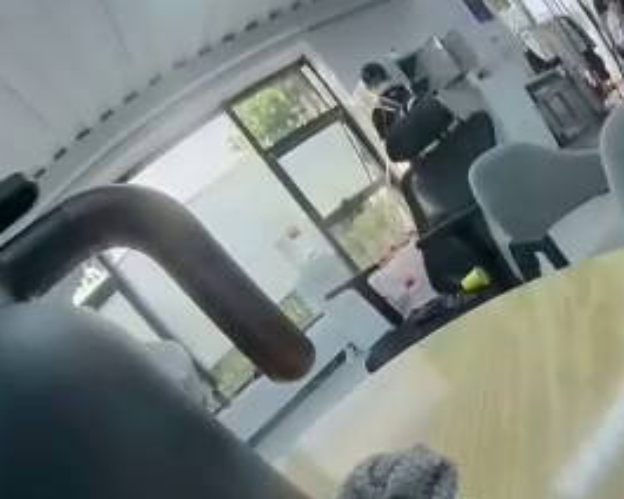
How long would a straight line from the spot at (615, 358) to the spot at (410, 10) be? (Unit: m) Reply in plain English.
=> The segment joining the spot at (615, 358) and the spot at (410, 10) has a length of 4.33 m.
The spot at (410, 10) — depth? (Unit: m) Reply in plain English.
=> From where the picture was taken, the spot at (410, 10) is about 3.48 m away.
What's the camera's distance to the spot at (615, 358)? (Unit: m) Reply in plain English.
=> The spot at (615, 358) sits 0.12 m from the camera.
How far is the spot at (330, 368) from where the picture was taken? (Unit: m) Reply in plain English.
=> The image puts the spot at (330, 368) at a depth of 2.97 m.
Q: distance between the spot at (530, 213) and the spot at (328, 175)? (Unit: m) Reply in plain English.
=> Taking depth into account, the spot at (530, 213) and the spot at (328, 175) are 2.74 m apart.
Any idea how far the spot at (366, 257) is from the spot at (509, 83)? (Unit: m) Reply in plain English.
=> As the crow flies, the spot at (366, 257) to the spot at (509, 83) is 2.23 m.
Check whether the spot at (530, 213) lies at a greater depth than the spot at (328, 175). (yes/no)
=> no
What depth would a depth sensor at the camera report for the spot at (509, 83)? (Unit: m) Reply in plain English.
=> In this image, the depth of the spot at (509, 83) is roughly 3.04 m.
